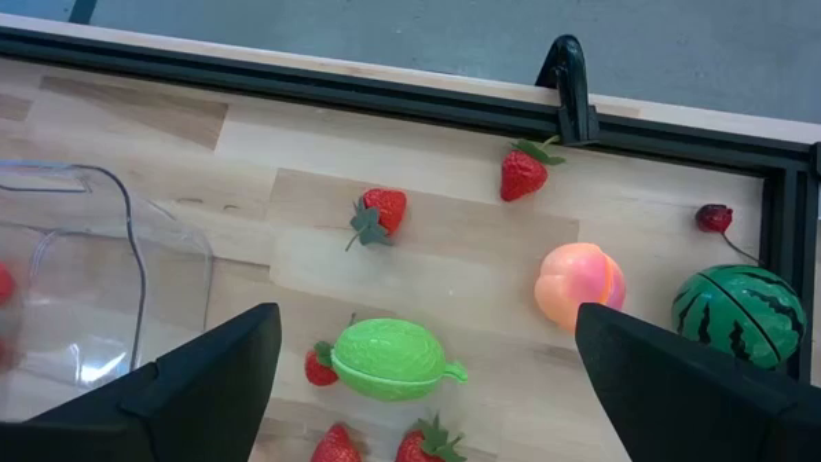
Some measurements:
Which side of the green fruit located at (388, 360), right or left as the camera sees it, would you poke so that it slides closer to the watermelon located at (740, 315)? left
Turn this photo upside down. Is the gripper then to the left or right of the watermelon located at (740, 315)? right
